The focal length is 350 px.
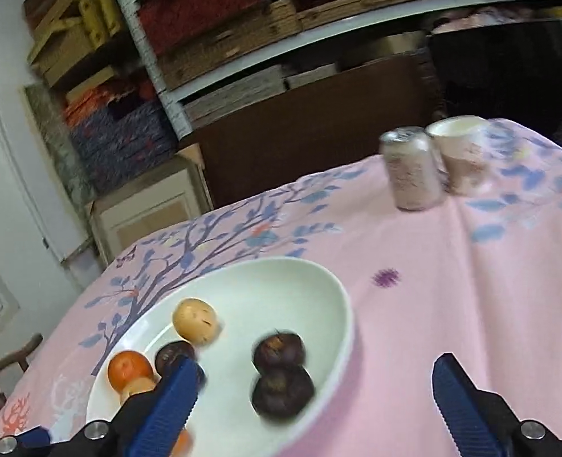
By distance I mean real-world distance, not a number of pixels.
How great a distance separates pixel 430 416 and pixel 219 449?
0.145m

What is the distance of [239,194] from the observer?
1.282m

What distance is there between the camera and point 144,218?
1.373m

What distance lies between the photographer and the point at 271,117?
1.170 metres

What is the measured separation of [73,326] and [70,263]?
1066 mm

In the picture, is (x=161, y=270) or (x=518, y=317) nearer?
(x=518, y=317)

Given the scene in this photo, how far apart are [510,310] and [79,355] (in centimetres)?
51.7

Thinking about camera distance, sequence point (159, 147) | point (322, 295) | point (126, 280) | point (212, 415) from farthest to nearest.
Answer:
1. point (159, 147)
2. point (126, 280)
3. point (322, 295)
4. point (212, 415)

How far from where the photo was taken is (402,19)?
3.409 ft

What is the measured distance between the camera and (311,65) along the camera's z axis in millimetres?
1182

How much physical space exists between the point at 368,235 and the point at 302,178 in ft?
0.901

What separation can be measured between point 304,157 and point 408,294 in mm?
957

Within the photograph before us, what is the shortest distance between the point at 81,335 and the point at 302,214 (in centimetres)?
39.5

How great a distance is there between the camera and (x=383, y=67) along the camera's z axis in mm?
1018

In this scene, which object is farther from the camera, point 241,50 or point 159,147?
point 159,147

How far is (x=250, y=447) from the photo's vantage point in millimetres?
199

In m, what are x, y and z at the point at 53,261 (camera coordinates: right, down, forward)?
(-1.002, 0.115, 1.303)

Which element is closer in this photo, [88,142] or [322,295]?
[322,295]

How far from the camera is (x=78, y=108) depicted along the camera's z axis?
1407 millimetres

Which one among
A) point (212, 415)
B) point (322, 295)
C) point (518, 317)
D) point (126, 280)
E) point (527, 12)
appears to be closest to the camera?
point (518, 317)

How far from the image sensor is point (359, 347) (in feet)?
0.835

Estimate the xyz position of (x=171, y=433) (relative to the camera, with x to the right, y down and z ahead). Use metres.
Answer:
(-0.031, 0.054, 0.080)

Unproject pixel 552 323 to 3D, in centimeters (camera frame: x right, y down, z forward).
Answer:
(18.0, 5.9, 17.6)
